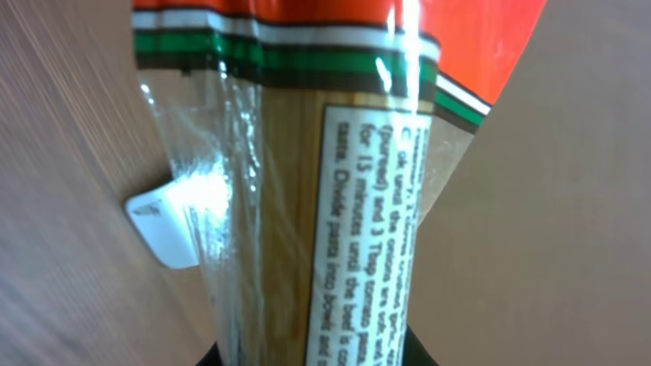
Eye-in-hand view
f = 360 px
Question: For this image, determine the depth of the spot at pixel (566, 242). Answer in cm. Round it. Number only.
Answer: 36

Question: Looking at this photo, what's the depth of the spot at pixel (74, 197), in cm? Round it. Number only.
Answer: 30

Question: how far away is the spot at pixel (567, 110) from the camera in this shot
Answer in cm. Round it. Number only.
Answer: 32

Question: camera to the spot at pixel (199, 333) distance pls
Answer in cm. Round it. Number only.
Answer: 39

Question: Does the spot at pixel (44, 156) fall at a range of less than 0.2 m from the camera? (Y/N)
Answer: N

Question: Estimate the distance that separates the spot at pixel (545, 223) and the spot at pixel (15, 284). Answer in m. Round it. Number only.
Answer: 0.47

